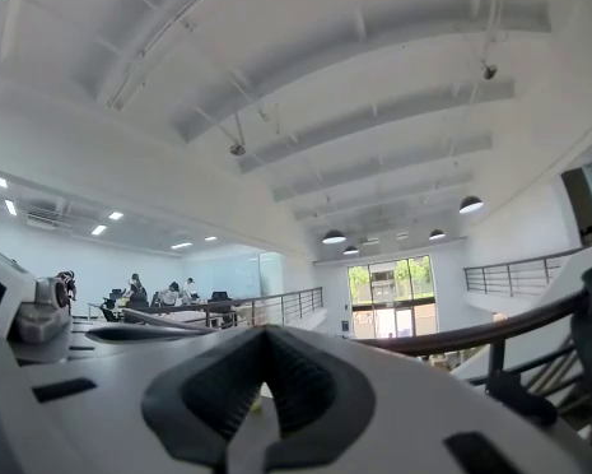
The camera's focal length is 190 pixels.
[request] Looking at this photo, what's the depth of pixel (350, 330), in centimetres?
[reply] Approx. 681.1 cm
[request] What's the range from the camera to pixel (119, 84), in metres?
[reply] Approx. 1.253 m
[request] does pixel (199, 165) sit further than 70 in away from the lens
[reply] Yes
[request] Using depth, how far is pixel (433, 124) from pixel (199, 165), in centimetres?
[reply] Approx. 448.6 cm
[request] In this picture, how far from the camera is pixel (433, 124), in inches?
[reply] Approx. 120.7 in
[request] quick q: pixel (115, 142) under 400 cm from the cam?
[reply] Yes
